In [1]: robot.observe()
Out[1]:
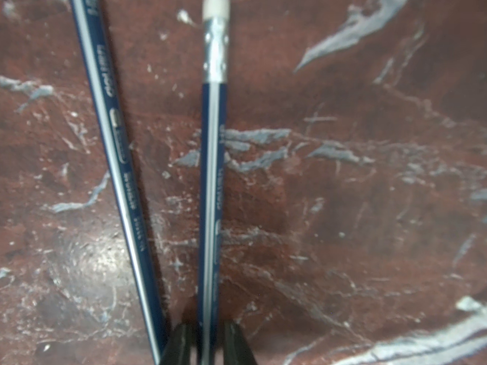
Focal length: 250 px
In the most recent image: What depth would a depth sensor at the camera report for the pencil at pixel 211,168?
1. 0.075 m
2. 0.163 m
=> 1.
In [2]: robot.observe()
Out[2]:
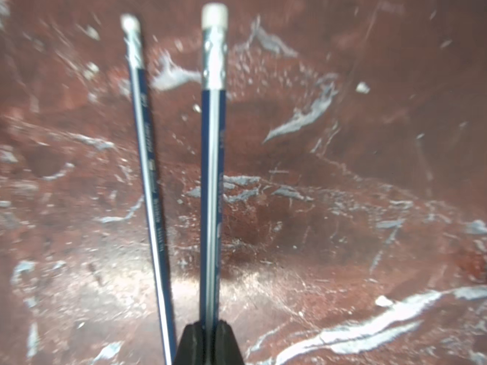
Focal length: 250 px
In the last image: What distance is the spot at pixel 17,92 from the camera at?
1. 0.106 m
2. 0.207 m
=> 1.
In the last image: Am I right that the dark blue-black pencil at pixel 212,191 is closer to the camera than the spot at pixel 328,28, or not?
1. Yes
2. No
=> 1.
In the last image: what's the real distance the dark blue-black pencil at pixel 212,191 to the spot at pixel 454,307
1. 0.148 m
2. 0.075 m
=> 1.
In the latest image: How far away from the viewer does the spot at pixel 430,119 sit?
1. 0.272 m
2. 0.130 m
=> 2.
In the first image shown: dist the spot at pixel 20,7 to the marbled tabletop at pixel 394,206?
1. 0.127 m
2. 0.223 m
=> 1.
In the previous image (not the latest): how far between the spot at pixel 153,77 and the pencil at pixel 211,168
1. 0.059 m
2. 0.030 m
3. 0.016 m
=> 2.
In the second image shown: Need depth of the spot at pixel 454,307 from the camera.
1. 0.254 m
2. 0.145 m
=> 2.
